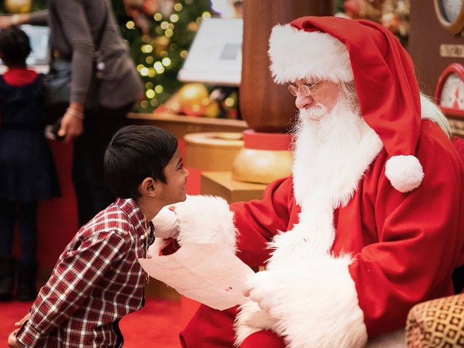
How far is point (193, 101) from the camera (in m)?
4.227
